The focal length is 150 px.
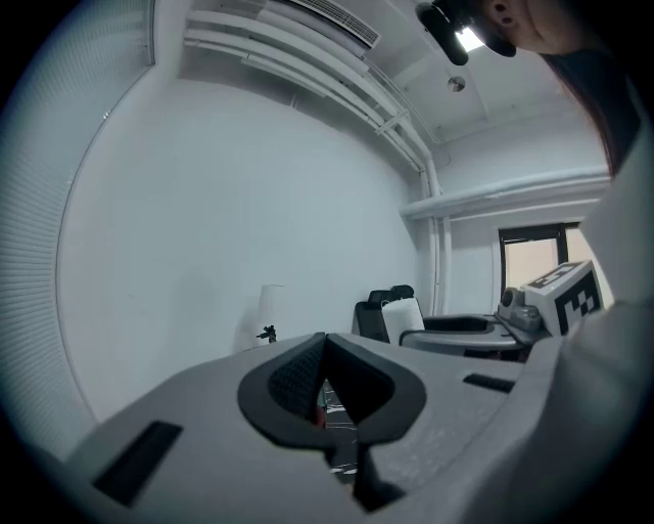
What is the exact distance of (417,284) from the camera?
7.340ft

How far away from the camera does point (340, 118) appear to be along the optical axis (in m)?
1.495

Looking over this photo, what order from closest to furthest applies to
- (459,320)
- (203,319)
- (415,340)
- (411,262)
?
1. (415,340)
2. (459,320)
3. (203,319)
4. (411,262)

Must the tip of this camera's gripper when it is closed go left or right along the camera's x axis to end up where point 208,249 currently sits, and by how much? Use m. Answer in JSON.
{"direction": "left", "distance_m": 0.701}

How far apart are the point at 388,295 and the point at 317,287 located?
71.1cm

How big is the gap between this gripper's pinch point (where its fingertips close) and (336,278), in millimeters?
1207

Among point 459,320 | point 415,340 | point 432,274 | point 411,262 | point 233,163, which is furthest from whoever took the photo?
point 411,262

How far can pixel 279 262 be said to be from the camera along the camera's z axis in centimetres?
103.6

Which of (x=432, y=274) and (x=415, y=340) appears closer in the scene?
(x=415, y=340)

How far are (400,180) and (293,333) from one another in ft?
8.414

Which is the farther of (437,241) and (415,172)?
(415,172)

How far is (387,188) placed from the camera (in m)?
1.918

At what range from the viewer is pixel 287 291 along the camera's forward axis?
1.056 meters

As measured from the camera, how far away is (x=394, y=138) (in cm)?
157.3

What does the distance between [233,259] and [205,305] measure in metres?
0.323

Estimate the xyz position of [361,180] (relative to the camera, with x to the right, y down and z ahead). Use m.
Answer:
(0.390, -0.892, 1.599)

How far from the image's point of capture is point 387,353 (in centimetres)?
6.7

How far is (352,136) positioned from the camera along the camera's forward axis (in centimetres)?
158.1

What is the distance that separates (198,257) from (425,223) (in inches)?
112.05

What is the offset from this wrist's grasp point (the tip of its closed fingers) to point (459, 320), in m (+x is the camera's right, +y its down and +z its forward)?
(0.149, 0.019, 0.032)

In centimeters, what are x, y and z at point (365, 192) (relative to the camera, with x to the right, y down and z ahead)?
(43.5, -75.3, 162.3)

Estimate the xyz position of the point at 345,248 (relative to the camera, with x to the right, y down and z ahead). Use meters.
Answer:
(0.177, -0.107, 1.391)

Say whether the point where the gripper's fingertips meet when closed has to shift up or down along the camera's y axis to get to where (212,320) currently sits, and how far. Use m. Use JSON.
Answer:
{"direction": "down", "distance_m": 0.311}

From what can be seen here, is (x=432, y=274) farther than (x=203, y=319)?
Yes

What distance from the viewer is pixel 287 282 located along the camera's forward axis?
1.060 m

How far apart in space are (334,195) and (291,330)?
1.186m

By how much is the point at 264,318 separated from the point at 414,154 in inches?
104.58
